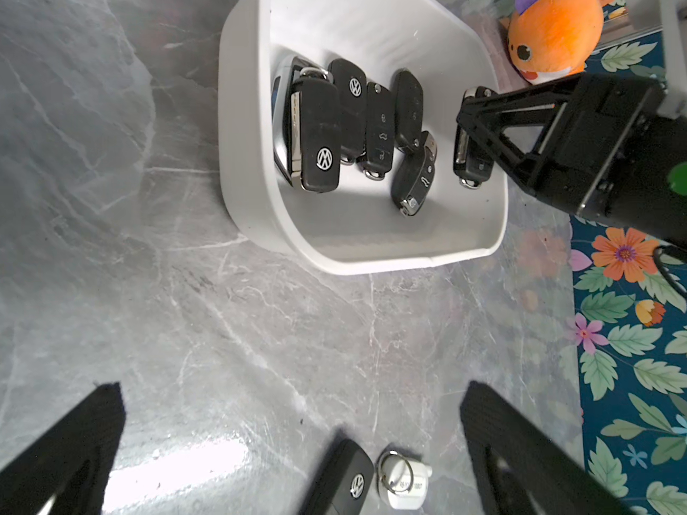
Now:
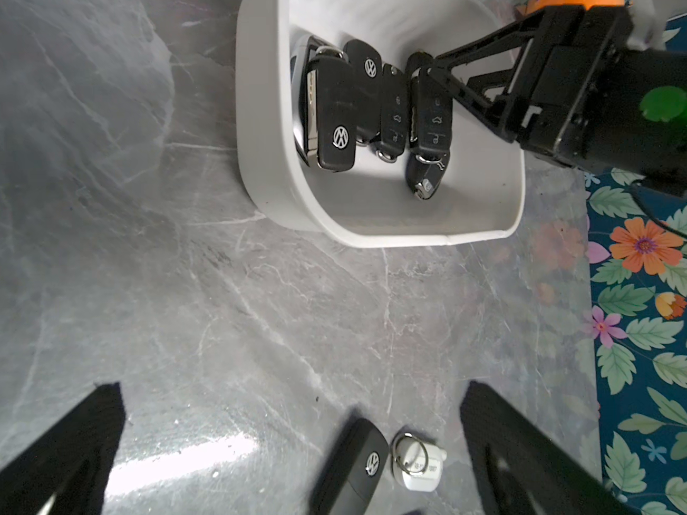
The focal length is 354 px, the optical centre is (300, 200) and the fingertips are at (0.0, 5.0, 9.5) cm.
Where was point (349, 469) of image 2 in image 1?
[333, 492]
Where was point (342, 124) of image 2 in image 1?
[326, 146]
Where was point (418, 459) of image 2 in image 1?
[404, 478]
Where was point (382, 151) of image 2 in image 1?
[369, 169]
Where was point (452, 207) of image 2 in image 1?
[437, 223]
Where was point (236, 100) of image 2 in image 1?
[219, 123]
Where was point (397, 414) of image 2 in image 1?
[383, 432]
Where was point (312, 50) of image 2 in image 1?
[297, 71]
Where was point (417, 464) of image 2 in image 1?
[402, 483]
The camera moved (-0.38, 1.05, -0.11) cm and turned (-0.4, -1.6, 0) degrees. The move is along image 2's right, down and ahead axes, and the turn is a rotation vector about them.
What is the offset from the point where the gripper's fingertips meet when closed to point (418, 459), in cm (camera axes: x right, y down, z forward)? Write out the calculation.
Same point in image 1: (404, 478)
Lens distortion: small, but non-square pixels can throw off triangulation
Depth by eye ≈ 26.0 cm
Right of the camera ≈ 8.8 cm
Down from the camera ≈ 17.9 cm
From the fingertips = (right, down, depth) - fingertips = (8.8, 17.9, 26.0) - (0.0, 5.0, 9.5) = (8.8, 12.9, 16.5) cm
Would closing now pinch that exact spot? no
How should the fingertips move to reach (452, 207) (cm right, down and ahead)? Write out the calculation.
Same point in image 1: (437, 223)
Lens distortion: small, but non-square pixels can throw off triangulation
Depth by eye ≈ 30.1 cm
Right of the camera = (x - centre x) * depth / focal length = (452 - 300) * 30.1 / 354 = 12.9 cm
Down from the camera = (y - centre y) * depth / focal length = (207 - 200) * 30.1 / 354 = 0.6 cm
From the fingertips = (right, down, depth) - fingertips = (12.9, 0.6, 30.1) - (0.0, 5.0, 9.5) = (12.9, -4.4, 20.6) cm
Would closing now pinch that exact spot? no
